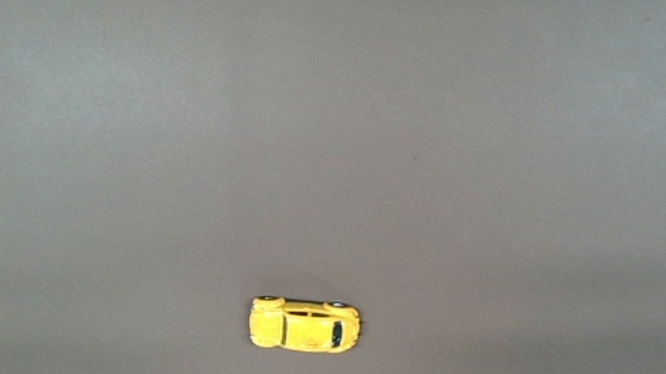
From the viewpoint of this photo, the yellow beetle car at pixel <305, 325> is 50.8 cm away.
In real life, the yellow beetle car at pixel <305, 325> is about 10.8 cm long.
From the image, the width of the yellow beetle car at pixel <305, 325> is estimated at 4.7 cm.
